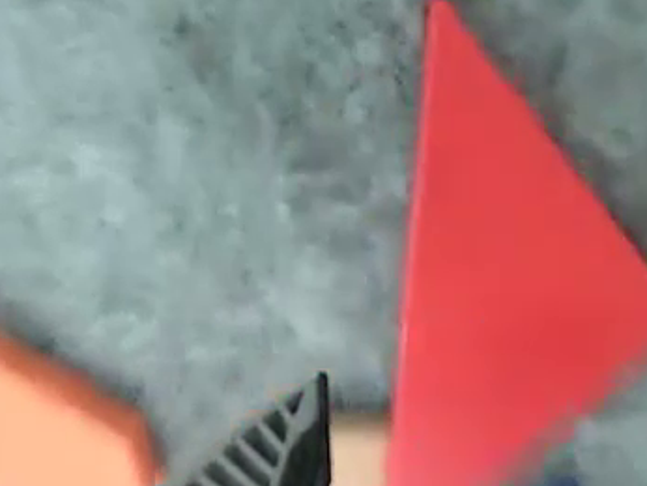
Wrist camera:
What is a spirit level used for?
It is used to check whether a surface is level or upright.
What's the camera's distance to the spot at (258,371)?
15.6 centimetres
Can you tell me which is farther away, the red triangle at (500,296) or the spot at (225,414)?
The spot at (225,414)
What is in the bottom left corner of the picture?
It is part of an orange piece with angled corners.
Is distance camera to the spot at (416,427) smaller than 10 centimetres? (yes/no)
No
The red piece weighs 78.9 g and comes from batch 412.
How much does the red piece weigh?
78.9 g
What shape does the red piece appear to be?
The red piece appears to be a triangle.
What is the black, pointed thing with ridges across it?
It looks like the tip of one of your gripper's fingers.
